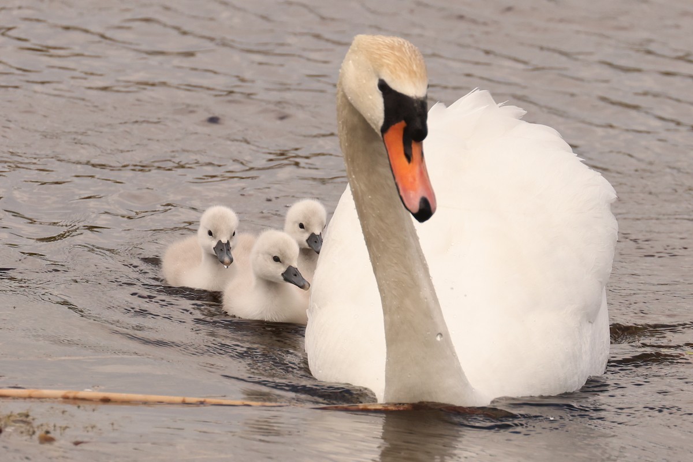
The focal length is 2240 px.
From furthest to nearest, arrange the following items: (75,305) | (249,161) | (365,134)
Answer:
(249,161) → (75,305) → (365,134)

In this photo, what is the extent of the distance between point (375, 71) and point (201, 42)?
1681 cm

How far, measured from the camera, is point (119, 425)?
8180 mm

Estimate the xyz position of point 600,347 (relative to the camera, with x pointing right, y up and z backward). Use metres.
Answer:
(1.35, -0.62, -11.88)

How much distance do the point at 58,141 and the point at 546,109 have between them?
536 centimetres

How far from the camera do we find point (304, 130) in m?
21.1

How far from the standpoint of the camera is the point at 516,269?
438 inches

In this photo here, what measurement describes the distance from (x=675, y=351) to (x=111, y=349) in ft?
11.1

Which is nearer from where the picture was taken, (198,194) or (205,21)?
(198,194)

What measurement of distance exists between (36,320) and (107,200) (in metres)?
5.33

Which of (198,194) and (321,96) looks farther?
(321,96)

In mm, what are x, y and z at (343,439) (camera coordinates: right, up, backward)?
(-12, -790, -8500)

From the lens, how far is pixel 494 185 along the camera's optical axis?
12008 millimetres

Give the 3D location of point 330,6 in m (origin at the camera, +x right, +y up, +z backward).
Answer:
(-0.20, 2.76, -27.48)

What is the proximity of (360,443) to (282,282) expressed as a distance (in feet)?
19.7

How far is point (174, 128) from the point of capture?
20656 mm

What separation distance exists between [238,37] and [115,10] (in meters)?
1.97

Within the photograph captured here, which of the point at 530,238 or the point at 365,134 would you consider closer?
the point at 365,134

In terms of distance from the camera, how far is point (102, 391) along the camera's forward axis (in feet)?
30.4

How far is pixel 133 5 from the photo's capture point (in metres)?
26.9

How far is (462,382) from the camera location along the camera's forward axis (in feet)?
31.2

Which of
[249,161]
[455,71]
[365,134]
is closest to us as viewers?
[365,134]

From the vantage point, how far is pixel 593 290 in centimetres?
1162
